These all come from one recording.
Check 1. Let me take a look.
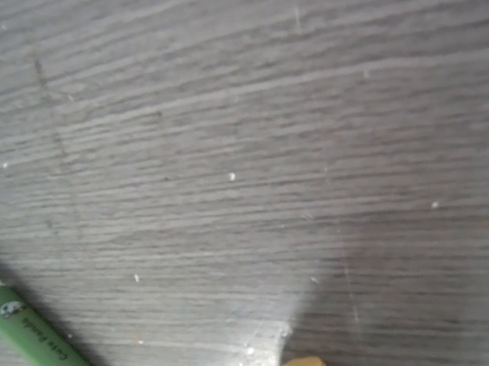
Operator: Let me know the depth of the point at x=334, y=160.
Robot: 7.8 cm
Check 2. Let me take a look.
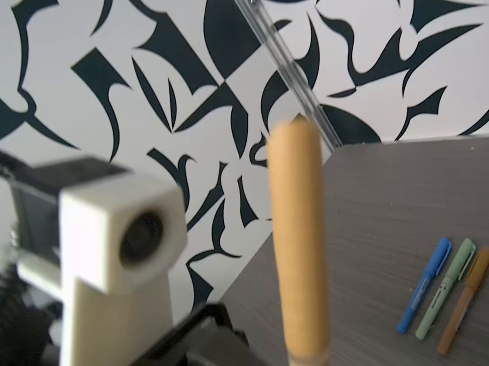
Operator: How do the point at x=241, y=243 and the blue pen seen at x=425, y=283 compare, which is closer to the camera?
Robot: The blue pen seen at x=425, y=283
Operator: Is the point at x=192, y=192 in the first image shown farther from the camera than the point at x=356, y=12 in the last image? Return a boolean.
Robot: False
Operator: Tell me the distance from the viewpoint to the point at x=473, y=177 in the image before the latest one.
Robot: 6.5 cm
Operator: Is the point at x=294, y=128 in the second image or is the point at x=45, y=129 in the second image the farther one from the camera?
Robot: The point at x=45, y=129 in the second image
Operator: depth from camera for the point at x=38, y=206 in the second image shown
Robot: 11.2 cm
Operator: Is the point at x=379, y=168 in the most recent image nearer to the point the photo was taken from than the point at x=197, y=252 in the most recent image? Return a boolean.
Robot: True
